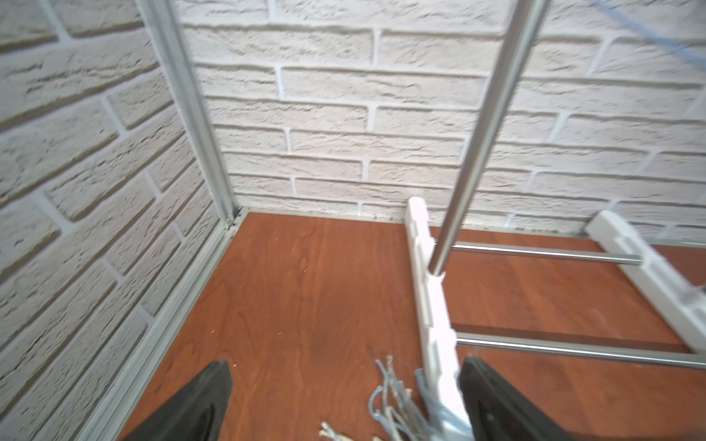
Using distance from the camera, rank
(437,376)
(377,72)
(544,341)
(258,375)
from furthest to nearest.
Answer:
1. (377,72)
2. (544,341)
3. (258,375)
4. (437,376)

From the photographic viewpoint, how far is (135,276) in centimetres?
34.4

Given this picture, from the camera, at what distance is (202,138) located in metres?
0.442

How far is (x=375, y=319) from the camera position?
0.360m

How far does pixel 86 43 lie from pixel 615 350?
2.346ft

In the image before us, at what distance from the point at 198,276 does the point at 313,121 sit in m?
0.322

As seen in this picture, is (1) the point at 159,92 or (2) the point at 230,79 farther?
(2) the point at 230,79

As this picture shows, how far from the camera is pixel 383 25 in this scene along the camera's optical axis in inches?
13.74

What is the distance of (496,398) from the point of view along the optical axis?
0.236 ft

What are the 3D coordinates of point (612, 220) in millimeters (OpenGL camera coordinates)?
(492, 13, -459)

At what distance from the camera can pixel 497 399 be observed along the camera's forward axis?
72 millimetres

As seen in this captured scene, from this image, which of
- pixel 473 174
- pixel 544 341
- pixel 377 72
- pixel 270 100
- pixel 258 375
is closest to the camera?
pixel 473 174

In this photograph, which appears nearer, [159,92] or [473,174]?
[473,174]

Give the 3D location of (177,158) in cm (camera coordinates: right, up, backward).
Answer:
(-27.6, 10.6, -40.3)

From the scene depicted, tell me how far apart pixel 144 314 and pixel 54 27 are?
0.326 metres

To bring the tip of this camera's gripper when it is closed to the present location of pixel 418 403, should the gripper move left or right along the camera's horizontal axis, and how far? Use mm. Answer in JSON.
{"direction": "right", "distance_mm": 82}

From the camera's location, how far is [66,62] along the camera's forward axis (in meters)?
0.248

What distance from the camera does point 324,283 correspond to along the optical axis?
40.1cm

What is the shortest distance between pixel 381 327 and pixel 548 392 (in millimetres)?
207

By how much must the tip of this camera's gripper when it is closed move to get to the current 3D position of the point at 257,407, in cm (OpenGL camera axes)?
(-10.3, -14.2, -18.8)

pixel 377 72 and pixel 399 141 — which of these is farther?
pixel 399 141

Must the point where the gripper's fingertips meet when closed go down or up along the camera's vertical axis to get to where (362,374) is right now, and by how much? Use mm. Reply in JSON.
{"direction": "down", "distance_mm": 120}

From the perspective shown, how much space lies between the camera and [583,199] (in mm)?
480

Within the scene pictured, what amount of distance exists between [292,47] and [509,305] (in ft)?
1.623

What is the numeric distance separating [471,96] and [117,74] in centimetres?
48.3

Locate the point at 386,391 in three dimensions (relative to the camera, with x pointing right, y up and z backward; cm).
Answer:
(4.6, -18.1, -29.3)

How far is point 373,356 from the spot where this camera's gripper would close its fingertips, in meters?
0.254
